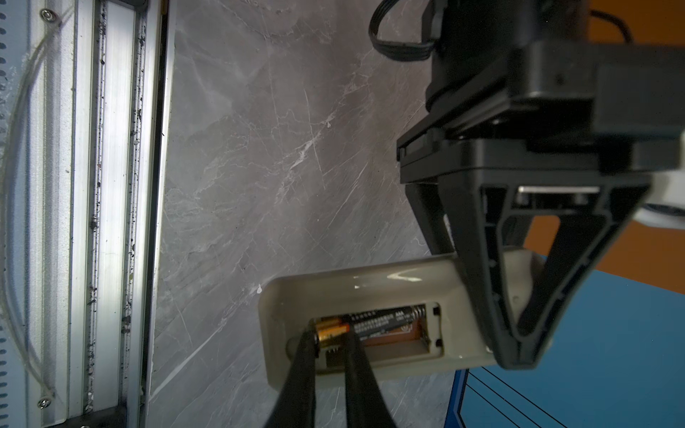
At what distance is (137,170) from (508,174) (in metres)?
0.327

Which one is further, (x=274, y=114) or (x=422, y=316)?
(x=274, y=114)

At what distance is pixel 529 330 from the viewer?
0.319 ft

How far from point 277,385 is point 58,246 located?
282mm

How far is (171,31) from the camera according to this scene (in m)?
0.256

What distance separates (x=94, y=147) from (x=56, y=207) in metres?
0.064

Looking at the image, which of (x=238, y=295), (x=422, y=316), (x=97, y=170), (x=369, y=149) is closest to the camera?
(x=422, y=316)

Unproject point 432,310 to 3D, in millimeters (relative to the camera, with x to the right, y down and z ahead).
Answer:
(43, 42, 104)

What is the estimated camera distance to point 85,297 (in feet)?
0.837

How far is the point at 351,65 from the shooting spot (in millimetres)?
366

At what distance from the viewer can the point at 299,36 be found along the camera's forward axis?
32.1 cm

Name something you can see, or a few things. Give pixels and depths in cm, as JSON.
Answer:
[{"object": "off-white remote control", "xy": [356, 285], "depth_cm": 10.4}]

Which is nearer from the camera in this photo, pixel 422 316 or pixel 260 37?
pixel 422 316

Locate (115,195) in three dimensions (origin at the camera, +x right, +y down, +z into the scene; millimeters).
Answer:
(-232, -11, 255)

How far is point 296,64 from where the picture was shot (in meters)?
0.325

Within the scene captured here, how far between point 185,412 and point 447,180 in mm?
429

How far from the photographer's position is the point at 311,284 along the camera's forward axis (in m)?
0.104

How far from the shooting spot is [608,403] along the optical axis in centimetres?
46.7
